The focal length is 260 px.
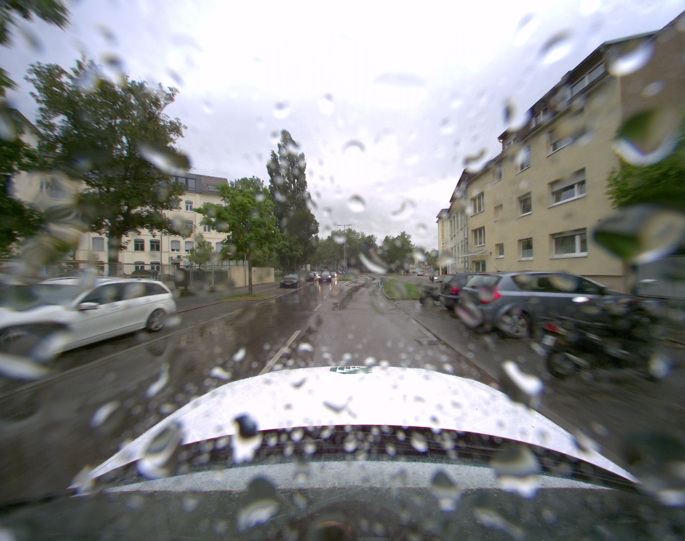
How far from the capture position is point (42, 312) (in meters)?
4.45

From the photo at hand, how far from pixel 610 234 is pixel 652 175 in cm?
308

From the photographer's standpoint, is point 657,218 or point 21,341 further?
point 657,218

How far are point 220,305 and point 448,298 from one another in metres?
9.88

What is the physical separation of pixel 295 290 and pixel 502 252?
52.7 feet

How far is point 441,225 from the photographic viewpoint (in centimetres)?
5377

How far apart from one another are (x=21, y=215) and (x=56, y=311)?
1321 centimetres

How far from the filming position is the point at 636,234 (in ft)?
31.3

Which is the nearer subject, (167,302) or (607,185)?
(167,302)

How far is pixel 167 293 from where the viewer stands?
23.9 feet

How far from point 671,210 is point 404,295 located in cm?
938

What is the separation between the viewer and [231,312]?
399 inches

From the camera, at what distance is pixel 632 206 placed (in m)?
8.24

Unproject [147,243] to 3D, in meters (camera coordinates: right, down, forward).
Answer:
(-33.68, -4.22, 43.30)

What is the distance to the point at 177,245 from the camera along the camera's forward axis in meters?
45.6

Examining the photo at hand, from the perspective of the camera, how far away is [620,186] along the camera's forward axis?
9.19 meters

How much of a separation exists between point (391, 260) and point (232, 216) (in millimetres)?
63846

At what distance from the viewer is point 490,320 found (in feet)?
18.5

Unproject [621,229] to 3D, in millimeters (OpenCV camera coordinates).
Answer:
(9888, -1387, 9256)

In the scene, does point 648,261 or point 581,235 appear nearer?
point 648,261

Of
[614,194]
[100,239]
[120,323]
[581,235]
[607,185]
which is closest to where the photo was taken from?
[120,323]

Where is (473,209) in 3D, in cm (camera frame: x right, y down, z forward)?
(1071, -502, 2175)

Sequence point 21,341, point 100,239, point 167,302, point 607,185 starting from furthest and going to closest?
point 100,239, point 607,185, point 167,302, point 21,341
